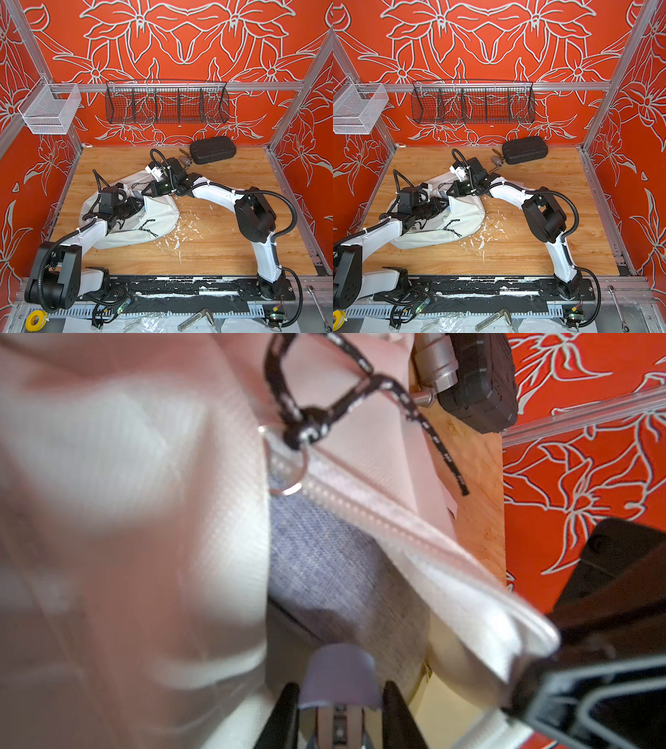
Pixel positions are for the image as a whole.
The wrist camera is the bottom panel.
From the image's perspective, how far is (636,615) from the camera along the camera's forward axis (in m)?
0.065

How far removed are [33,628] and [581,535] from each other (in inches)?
34.89

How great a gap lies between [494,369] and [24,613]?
1.645 feet

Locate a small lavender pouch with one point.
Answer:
(339, 673)

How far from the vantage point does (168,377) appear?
0.200 ft

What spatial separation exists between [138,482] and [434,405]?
1.341 ft

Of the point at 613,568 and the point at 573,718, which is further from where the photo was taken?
the point at 613,568

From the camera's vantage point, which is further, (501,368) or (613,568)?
(501,368)

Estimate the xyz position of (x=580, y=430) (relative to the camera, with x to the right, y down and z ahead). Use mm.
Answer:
(618, -258, 671)

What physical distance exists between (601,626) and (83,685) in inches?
6.59

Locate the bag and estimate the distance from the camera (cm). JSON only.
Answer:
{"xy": [131, 496], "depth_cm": 7.0}

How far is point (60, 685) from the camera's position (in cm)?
10.2

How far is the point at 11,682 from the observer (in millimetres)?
94

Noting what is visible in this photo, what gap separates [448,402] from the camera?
1.281ft

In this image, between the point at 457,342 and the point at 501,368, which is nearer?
the point at 457,342

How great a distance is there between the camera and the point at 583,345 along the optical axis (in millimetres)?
496

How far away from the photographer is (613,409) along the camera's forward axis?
620 mm

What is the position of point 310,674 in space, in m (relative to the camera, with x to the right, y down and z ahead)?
(-0.007, 0.037, 0.081)

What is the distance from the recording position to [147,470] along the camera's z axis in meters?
0.068
